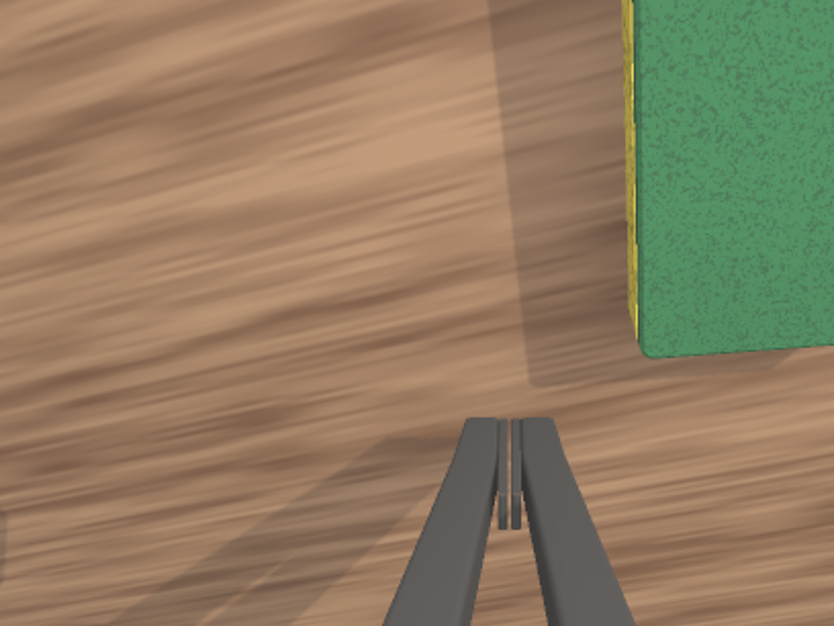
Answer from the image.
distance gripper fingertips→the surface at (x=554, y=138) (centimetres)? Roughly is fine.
~8 centimetres
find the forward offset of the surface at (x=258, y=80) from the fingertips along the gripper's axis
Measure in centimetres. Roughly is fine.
~3 centimetres
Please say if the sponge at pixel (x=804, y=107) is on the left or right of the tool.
right
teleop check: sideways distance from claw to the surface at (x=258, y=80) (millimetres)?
left: 60 millimetres
